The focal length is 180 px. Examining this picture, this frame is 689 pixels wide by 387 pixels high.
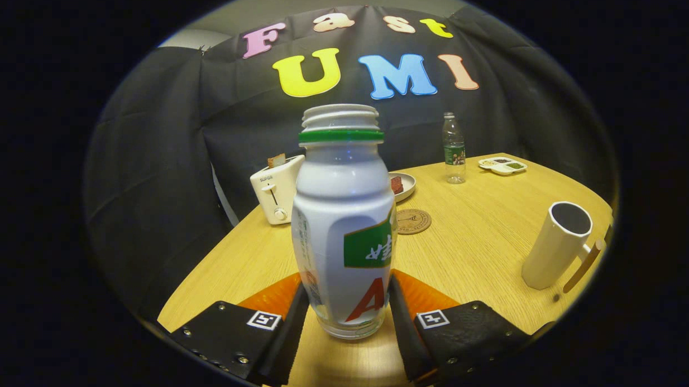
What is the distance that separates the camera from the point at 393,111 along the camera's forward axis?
2.288 ft

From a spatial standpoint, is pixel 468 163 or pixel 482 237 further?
pixel 468 163

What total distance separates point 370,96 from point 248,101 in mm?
577

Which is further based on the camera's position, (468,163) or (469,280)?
(468,163)

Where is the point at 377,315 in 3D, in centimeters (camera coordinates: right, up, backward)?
(2.3, -10.2, -10.0)

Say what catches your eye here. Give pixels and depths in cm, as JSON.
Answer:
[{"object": "table", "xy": [469, 242], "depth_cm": 21.5}, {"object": "uncapped bottle", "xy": [342, 226], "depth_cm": 7.6}]

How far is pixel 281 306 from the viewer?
79 millimetres

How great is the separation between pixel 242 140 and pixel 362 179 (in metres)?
0.865

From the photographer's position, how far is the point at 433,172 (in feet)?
1.939

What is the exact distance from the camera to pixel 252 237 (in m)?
0.386

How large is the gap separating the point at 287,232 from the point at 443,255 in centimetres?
31.3

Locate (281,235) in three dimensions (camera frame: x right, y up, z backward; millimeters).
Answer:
(-141, -106, -370)

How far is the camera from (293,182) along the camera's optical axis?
417 millimetres

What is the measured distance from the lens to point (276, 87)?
64.5 centimetres

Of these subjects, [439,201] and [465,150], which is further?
[465,150]

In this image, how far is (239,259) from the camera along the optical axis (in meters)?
0.306

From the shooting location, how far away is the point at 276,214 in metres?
0.410

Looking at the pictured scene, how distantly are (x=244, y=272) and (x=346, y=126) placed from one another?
33.1 cm
